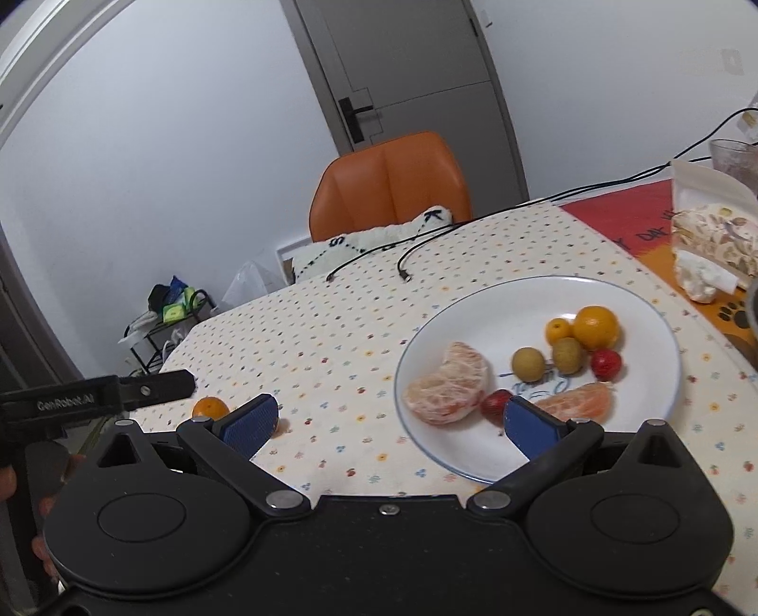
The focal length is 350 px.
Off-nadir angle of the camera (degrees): 63°
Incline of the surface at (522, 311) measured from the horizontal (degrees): 41°
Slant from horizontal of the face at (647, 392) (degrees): 45°
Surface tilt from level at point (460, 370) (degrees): 17°
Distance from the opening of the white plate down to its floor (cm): 3.3 cm
